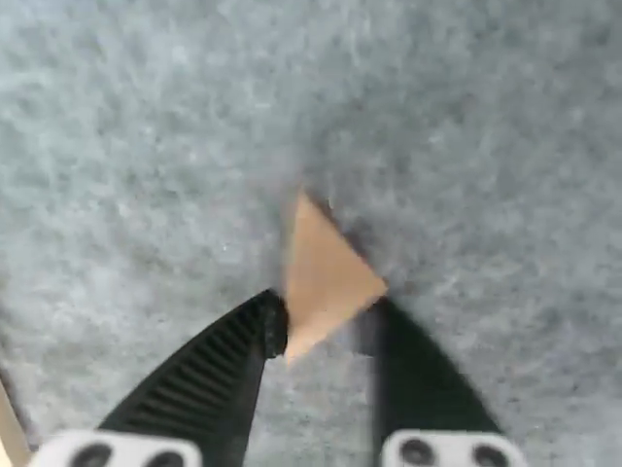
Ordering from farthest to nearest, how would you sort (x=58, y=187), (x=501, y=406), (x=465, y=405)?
(x=501, y=406) → (x=58, y=187) → (x=465, y=405)

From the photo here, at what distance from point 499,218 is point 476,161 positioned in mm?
17

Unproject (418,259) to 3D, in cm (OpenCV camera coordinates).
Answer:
(2.5, 0.7, 11.5)

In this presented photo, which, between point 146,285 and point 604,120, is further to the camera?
point 146,285

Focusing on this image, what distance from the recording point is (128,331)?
131 millimetres

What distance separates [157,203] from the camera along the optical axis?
11.0 cm

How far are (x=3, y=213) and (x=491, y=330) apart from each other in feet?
0.445

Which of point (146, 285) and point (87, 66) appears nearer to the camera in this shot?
point (87, 66)

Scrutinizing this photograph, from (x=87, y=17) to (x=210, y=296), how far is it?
7.3cm

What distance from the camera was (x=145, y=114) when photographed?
0.100 metres

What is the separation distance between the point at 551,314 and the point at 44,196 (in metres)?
0.138

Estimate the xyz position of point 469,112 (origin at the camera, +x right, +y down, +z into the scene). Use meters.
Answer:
(0.032, -0.026, 0.096)

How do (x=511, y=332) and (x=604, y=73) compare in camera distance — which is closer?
(x=604, y=73)

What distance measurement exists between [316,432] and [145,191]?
98 millimetres

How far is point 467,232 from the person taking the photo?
110mm

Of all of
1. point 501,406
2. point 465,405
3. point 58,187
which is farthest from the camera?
point 501,406

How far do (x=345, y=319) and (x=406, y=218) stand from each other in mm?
33

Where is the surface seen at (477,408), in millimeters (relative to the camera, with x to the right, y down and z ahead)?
(30, 34, 85)

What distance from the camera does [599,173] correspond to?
101mm

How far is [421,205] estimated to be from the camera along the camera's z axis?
10.7cm

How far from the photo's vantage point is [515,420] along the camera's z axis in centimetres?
14.5

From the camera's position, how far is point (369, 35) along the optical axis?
0.090 meters

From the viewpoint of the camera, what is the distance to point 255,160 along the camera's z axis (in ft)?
0.340
